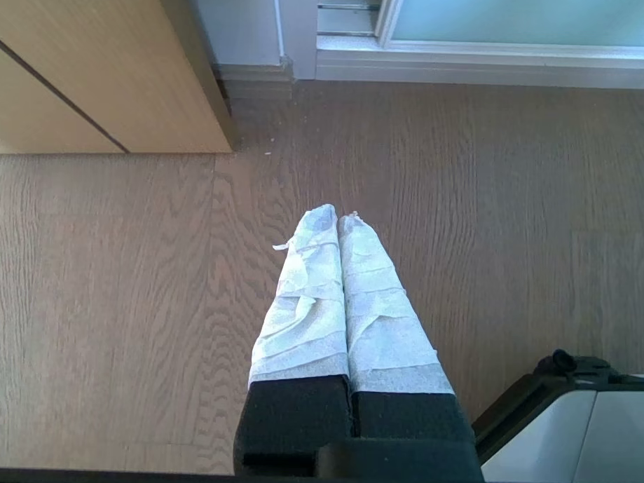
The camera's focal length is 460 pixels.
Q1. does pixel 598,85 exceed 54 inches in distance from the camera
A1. No.

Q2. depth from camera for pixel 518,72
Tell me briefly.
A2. About 27.6 inches from the camera.

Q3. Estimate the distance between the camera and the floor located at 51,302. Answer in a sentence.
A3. I'd say 25.0 inches.

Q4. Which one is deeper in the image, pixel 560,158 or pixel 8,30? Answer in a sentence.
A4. Pixel 560,158 is the farther one.

